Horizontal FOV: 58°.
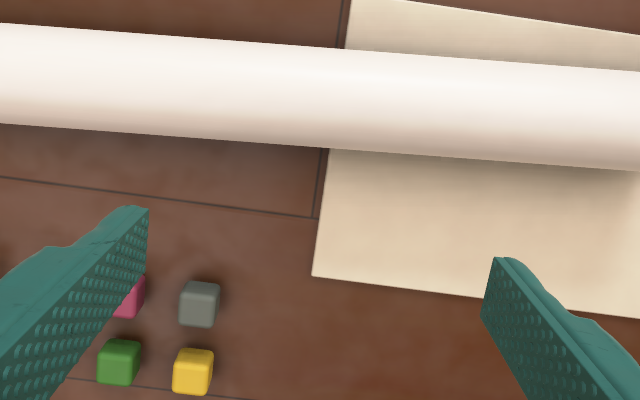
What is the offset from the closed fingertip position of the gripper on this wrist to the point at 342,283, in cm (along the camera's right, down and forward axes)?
(1.6, 3.3, 18.4)

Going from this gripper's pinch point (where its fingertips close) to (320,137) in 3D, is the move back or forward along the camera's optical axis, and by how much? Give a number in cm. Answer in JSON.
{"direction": "forward", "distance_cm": 10.7}

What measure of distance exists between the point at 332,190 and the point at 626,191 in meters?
0.187

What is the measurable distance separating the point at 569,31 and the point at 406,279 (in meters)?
0.182

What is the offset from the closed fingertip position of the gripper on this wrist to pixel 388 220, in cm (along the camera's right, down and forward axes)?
(4.5, -0.9, 16.9)

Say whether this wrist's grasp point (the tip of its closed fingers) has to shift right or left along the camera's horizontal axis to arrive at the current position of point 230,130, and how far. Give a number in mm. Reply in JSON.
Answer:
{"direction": "left", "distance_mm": 48}

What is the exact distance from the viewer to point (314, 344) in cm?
40.3

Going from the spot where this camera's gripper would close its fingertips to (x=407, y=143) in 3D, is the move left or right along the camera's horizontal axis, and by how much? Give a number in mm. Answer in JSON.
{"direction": "right", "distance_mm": 47}

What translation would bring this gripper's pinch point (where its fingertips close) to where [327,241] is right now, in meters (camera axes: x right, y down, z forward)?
(0.005, 0.005, 0.173)

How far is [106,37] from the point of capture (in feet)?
1.016

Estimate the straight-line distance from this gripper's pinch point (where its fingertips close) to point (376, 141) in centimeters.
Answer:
12.4

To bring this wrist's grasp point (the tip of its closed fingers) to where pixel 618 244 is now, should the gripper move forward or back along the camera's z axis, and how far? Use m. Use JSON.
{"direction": "forward", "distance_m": 0.174}

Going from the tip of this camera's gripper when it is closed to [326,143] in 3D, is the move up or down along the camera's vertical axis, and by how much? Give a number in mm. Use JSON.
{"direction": "up", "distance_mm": 53}

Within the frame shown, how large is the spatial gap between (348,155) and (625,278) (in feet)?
0.665

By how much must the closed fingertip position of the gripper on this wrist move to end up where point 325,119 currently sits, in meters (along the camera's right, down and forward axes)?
(0.003, -0.065, 0.098)

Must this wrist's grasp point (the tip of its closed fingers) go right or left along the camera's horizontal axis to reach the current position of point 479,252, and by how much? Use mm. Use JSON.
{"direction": "right", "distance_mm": 105}

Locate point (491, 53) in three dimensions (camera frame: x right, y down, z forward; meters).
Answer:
(0.102, -0.088, 0.349)

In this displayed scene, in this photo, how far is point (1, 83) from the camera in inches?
11.84

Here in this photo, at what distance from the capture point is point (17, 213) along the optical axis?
0.378 m

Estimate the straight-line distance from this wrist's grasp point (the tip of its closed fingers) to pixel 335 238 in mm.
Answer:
173
